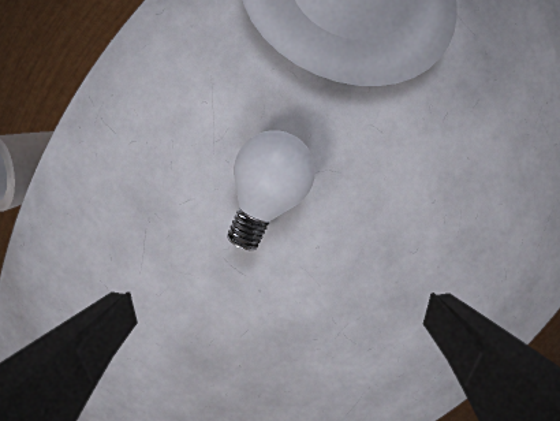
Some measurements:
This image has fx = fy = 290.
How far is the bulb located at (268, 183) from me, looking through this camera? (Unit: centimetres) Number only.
17.6
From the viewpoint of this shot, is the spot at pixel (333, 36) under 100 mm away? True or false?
False.
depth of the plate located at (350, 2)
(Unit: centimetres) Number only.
18.7
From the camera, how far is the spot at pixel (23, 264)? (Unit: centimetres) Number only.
26.5
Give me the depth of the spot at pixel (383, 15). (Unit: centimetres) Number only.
18.9
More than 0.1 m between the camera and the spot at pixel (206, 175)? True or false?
True.
